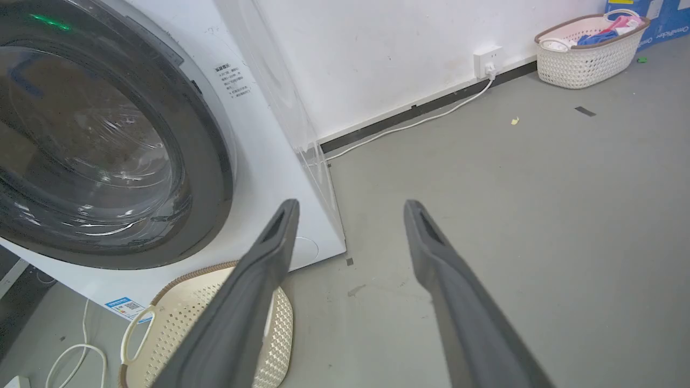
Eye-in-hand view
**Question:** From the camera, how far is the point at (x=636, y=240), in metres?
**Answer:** 0.475 metres from the camera.

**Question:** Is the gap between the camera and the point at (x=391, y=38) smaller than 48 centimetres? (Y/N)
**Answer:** N

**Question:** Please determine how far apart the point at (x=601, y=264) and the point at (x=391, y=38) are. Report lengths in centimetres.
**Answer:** 83.4 centimetres or so.

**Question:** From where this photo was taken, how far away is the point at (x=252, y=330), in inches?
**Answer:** Depth: 2.6 inches.

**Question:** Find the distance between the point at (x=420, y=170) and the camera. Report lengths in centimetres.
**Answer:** I'd estimate 82.6 centimetres.

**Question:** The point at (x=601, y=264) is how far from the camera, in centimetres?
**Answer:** 47.2 centimetres from the camera.

